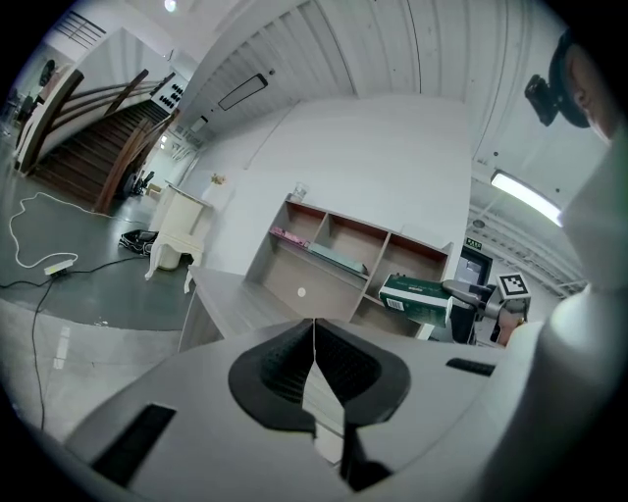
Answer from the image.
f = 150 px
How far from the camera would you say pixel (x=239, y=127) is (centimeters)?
226.2 centimeters
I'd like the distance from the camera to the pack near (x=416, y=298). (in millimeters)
275 millimeters
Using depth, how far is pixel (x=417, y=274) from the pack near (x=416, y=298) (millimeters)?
404 millimeters
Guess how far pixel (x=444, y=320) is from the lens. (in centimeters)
22.7 centimeters
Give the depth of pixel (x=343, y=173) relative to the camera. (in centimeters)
90.9 centimeters
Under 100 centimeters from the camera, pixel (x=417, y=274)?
yes
